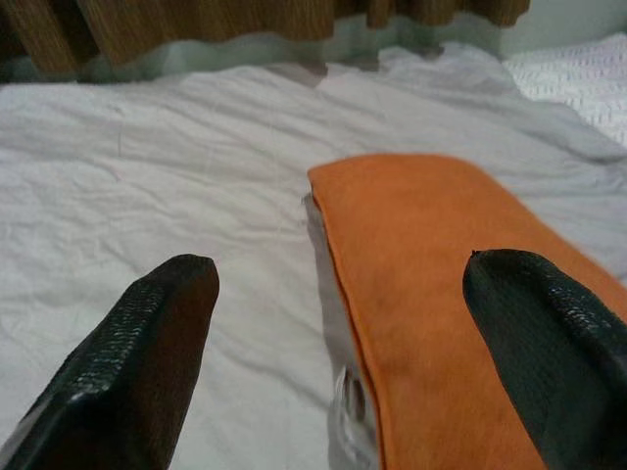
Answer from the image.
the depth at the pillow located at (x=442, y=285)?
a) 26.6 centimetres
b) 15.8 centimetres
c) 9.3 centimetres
a)
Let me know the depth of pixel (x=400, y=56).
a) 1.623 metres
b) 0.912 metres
b)
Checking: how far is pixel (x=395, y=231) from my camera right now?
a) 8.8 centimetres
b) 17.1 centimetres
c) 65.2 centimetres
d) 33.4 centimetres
d)
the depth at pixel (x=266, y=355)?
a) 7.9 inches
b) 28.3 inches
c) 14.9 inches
c)
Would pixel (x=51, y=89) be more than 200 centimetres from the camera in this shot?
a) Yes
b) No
b)
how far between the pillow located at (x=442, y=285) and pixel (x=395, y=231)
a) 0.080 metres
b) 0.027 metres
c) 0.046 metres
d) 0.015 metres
a)
